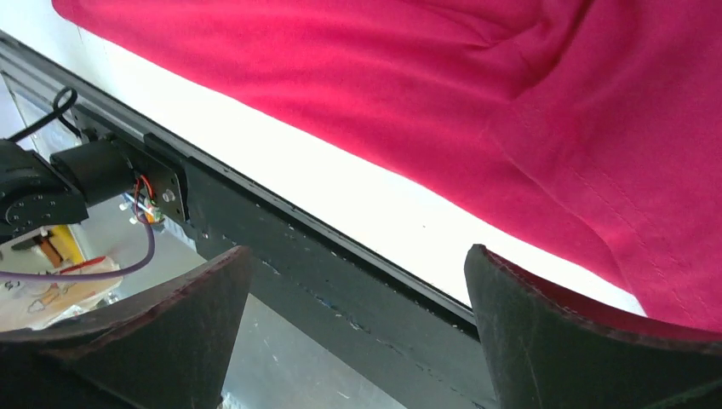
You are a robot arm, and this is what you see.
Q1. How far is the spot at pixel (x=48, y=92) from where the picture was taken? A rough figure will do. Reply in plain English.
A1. The camera is separated from the spot at pixel (x=48, y=92) by 18 inches.

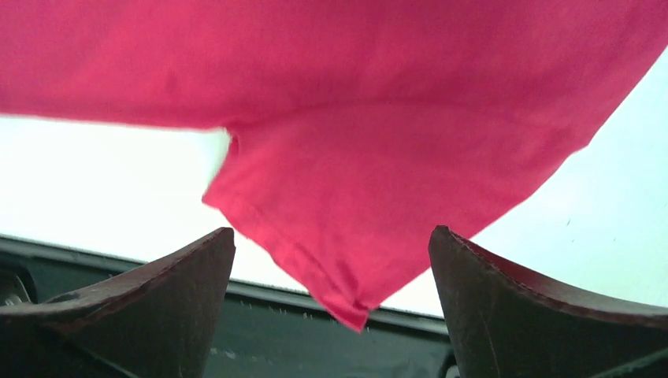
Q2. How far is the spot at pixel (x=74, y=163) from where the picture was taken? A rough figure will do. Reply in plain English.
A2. The camera is separated from the spot at pixel (x=74, y=163) by 10 inches.

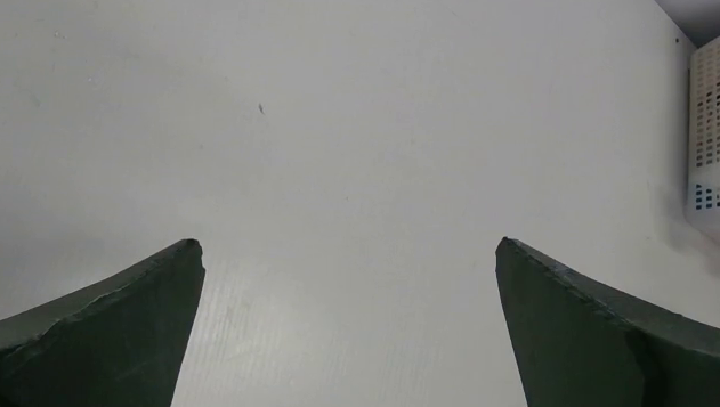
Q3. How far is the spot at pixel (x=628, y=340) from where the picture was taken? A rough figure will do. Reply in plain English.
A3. The camera is separated from the spot at pixel (x=628, y=340) by 3 inches.

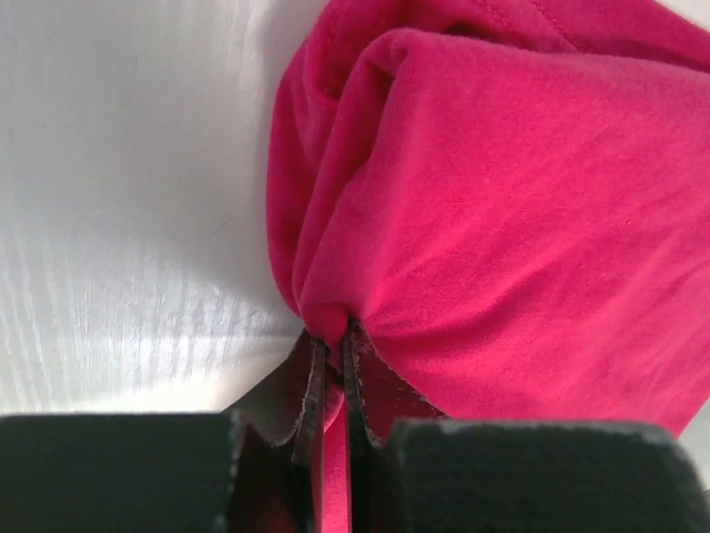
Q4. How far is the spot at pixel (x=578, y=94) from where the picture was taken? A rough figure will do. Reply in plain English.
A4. The camera is separated from the spot at pixel (x=578, y=94) by 5 inches.

